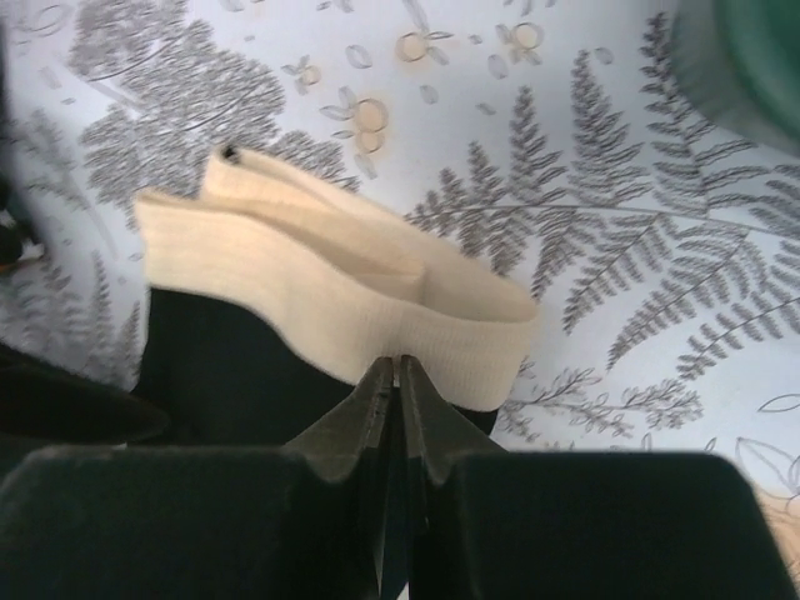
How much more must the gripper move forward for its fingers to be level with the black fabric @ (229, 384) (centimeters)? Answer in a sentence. The forward distance from the fingertips along the approach axis to the black fabric @ (229, 384) is 2.1 cm.
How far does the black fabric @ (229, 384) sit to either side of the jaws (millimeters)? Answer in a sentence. Relative to the jaws, the side-to-side position of the black fabric @ (229, 384) is 68 mm left.
